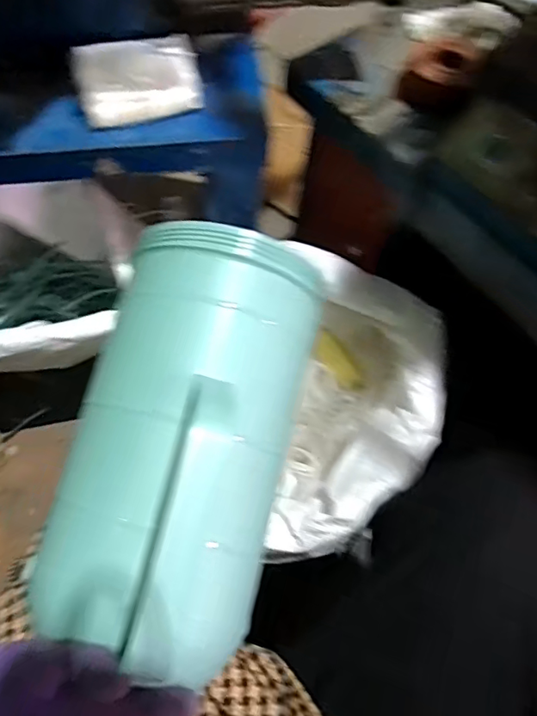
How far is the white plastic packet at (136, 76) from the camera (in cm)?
57.7
